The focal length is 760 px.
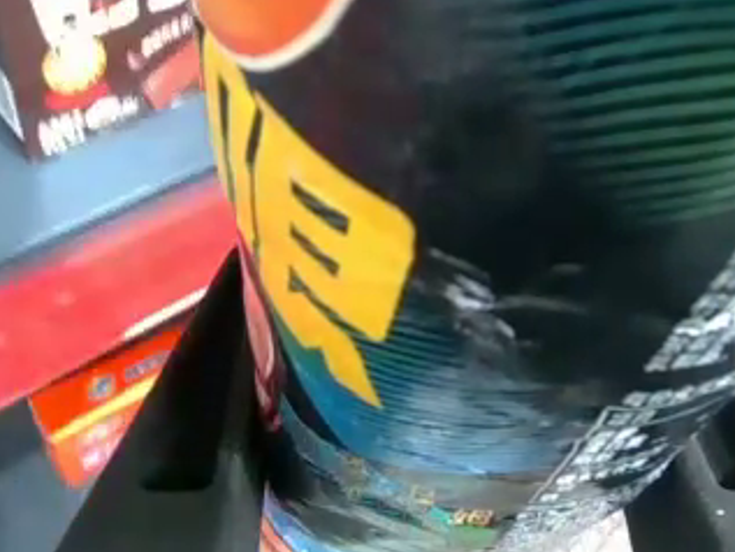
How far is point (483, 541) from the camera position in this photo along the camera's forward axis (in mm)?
86

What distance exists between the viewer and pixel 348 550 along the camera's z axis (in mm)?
93

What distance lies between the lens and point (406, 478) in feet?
0.25

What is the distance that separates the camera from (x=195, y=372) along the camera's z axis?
0.311 ft

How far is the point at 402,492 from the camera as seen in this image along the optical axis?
0.08 m

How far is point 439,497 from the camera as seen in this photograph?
7.7cm

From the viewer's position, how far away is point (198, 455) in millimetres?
84

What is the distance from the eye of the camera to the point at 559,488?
7.6 centimetres

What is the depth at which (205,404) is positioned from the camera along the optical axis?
0.09m
